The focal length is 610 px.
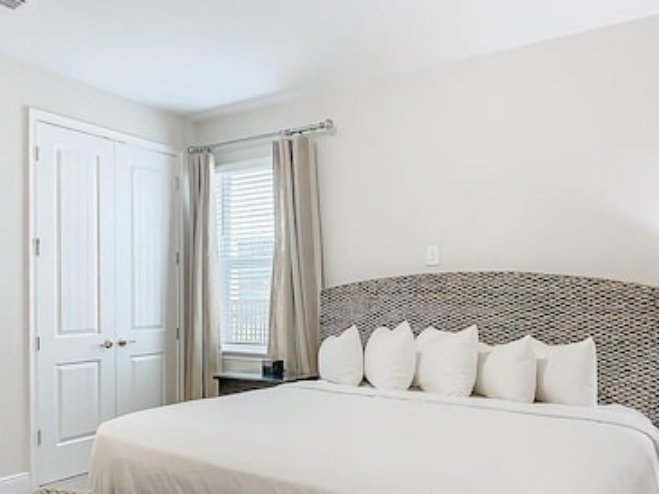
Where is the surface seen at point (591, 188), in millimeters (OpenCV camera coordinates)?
(1410, -305, 3403)

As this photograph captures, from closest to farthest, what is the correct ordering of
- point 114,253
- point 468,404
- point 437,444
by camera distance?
point 437,444 → point 468,404 → point 114,253

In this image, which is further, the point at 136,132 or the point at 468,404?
the point at 136,132

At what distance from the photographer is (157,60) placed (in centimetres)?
376

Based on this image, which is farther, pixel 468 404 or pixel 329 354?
pixel 329 354

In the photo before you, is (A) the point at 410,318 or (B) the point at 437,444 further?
(A) the point at 410,318

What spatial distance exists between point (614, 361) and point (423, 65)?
6.82 feet

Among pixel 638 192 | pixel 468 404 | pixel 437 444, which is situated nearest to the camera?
pixel 437 444

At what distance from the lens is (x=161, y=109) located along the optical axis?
476 cm

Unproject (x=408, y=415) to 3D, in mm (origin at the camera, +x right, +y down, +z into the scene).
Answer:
(327, 706, 2490)

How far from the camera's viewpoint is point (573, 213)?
3438 mm

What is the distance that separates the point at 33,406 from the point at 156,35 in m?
2.36

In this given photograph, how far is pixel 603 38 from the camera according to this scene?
342 cm

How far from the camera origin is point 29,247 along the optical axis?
374 cm

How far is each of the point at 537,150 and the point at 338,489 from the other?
2.55 m

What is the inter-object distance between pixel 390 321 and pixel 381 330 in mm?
177

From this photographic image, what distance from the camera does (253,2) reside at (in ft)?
9.99

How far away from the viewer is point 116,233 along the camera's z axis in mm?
4332

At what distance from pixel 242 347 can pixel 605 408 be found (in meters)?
2.72

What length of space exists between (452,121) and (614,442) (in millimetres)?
2280

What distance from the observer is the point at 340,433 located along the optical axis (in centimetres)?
213

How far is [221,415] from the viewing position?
2.40 metres

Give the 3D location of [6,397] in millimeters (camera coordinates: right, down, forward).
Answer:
(-1966, 918, 3528)
